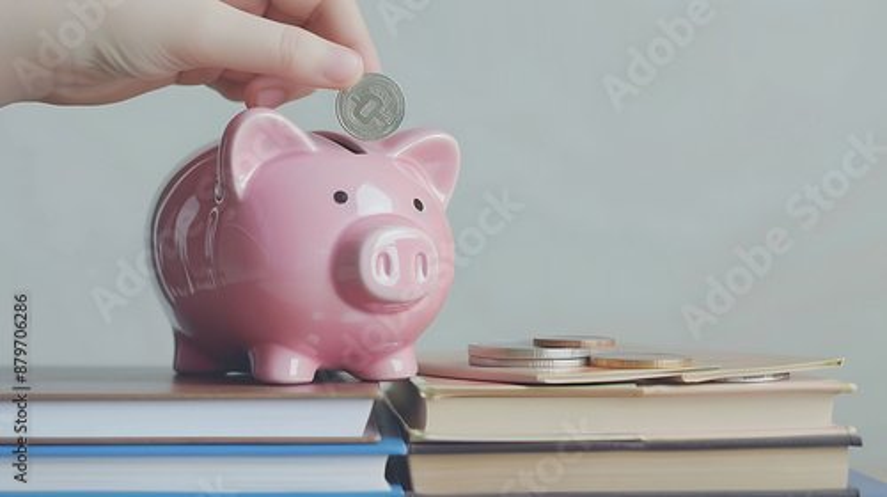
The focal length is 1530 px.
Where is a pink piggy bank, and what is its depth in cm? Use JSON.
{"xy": [306, 251], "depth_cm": 57.9}
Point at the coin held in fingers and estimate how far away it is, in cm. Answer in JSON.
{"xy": [371, 107], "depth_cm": 65.1}
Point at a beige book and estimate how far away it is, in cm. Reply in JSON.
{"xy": [607, 409], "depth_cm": 56.6}
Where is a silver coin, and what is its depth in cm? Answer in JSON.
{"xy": [524, 350], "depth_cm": 60.8}
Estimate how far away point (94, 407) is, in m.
0.544
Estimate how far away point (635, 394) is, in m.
0.562
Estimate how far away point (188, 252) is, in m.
0.615
